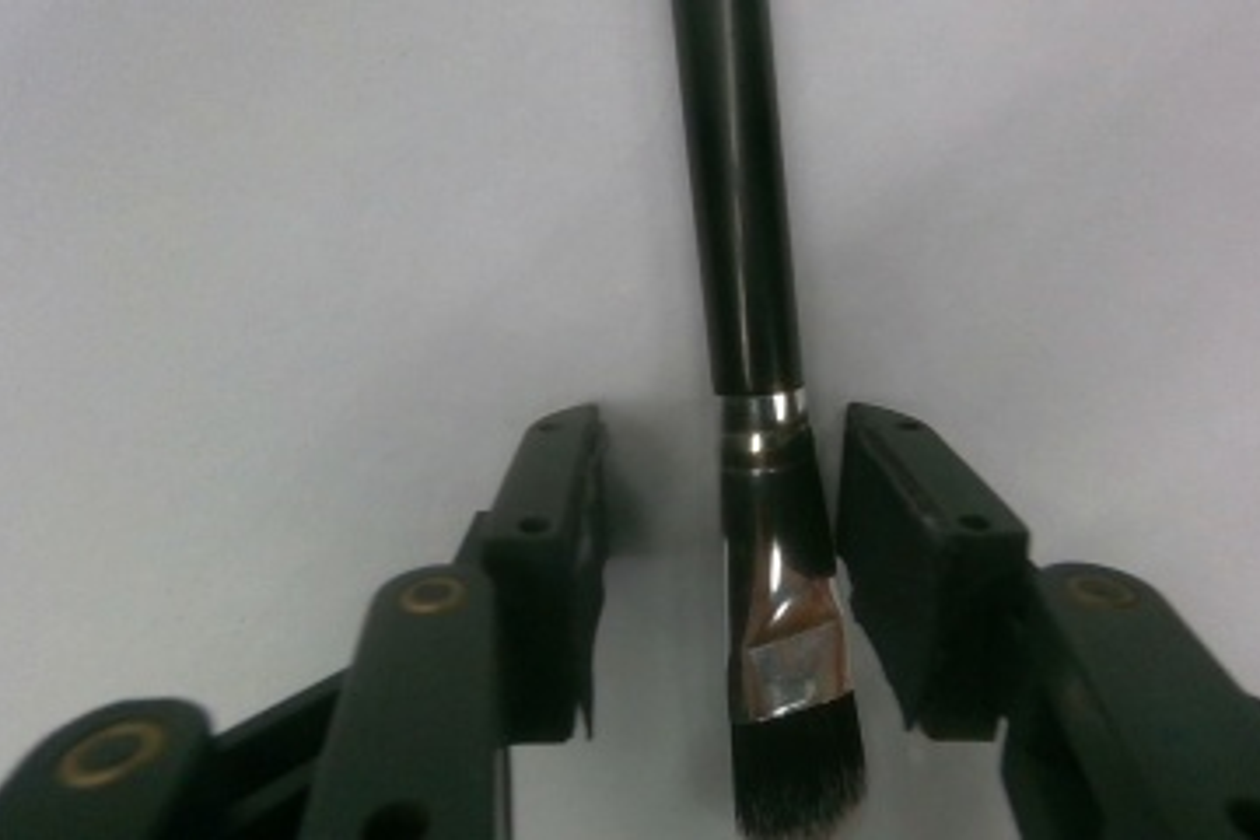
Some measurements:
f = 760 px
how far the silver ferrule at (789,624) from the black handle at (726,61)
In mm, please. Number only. 62
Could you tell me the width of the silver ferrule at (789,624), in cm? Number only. 1.2
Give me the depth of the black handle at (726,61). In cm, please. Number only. 7.8
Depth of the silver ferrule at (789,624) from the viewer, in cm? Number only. 8.8
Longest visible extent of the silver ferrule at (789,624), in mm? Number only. 37
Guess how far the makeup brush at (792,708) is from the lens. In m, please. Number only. 0.089
